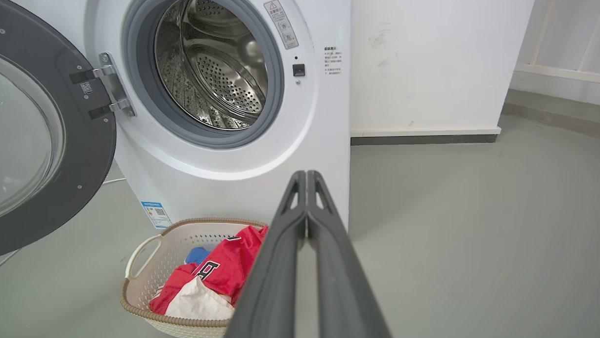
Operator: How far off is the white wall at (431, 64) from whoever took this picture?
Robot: about 930 mm
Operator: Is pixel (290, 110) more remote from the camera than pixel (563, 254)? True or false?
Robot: false
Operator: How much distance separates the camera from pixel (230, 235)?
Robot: about 631 mm
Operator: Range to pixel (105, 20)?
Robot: about 460 mm
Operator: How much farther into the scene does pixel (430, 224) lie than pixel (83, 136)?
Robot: about 242 mm
